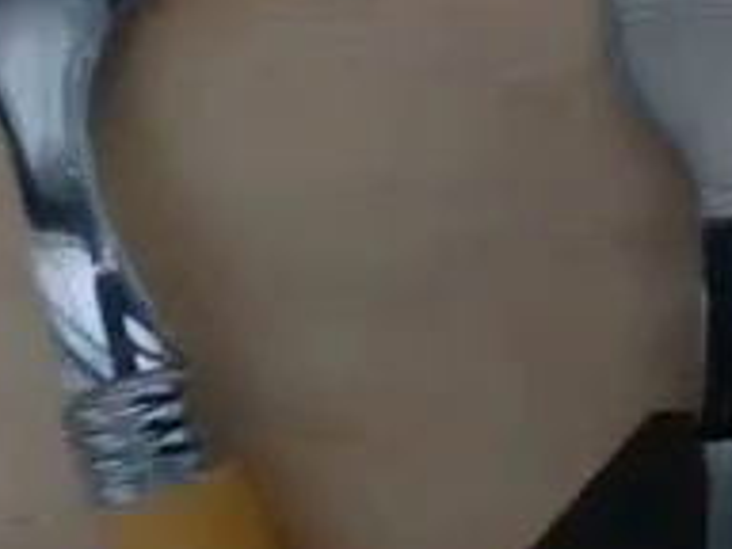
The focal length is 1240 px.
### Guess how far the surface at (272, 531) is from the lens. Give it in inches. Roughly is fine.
5 inches

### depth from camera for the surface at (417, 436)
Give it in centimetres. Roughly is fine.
11 centimetres

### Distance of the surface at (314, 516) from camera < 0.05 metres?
No

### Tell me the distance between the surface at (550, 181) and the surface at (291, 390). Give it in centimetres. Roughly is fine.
3 centimetres

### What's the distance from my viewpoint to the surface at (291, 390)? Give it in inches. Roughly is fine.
5 inches

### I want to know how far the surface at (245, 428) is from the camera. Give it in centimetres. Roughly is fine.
12 centimetres

